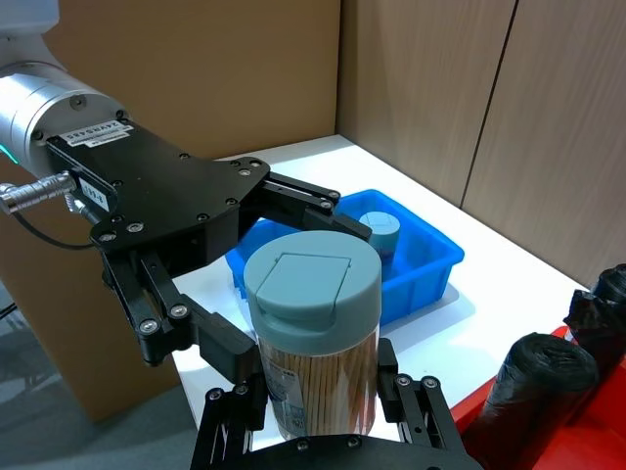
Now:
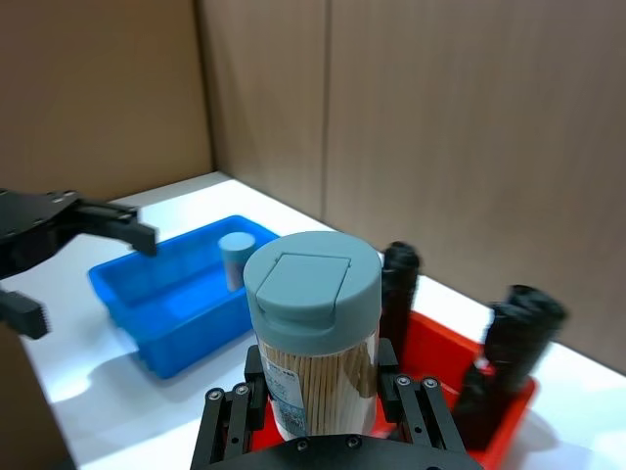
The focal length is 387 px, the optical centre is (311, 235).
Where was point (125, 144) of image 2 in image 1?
[255, 98]
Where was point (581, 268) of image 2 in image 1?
out of view
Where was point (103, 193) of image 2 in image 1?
[227, 147]
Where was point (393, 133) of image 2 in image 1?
[596, 113]
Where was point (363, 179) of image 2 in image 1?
[532, 166]
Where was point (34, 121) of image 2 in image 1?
[175, 67]
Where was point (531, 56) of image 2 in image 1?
out of view
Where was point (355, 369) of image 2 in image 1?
on the gripper
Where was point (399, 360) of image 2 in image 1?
[582, 408]
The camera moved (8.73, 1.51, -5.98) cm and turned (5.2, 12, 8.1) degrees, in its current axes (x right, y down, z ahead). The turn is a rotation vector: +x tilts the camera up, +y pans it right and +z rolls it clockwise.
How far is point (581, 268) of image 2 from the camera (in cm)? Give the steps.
Same point in image 1: out of view, so can't triangulate
Depth: about 44.3 cm
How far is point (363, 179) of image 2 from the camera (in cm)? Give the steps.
Same point in image 1: (532, 166)
Lens distortion: small
Corrected for the turn = (532, 166) rotated by (-5.2, -12, -8.1) degrees = (425, 184)
Disparity in x = 425 - 363 = 62 px
Pixels from centre = 425 - 311 = 114 px
Depth = (focal length * move right - pixels from centre * move ahead) / disparity = (387 * 8.73 - 114 * (-5.98)) / 62 = (3378.51 - (-681.72)) / 62 = 4060.23 / 62 = 65.5 cm
